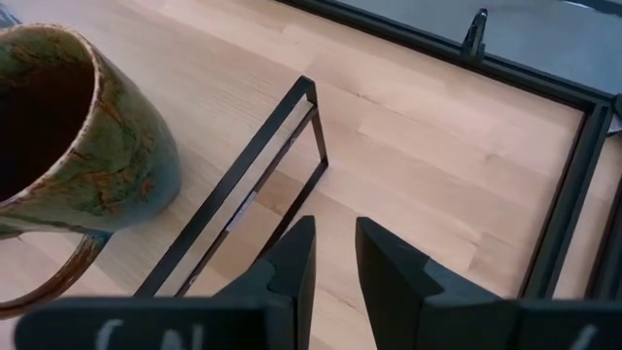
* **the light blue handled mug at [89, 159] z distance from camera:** 14.3 cm
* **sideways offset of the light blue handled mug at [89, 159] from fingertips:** left by 11.1 cm
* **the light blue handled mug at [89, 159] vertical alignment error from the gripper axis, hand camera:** up by 1.1 cm
